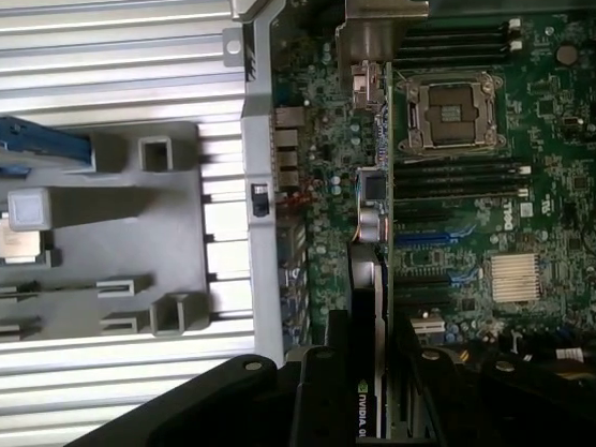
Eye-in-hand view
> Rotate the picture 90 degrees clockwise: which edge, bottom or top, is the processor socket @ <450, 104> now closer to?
Bottom
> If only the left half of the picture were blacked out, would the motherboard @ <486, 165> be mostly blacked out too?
No
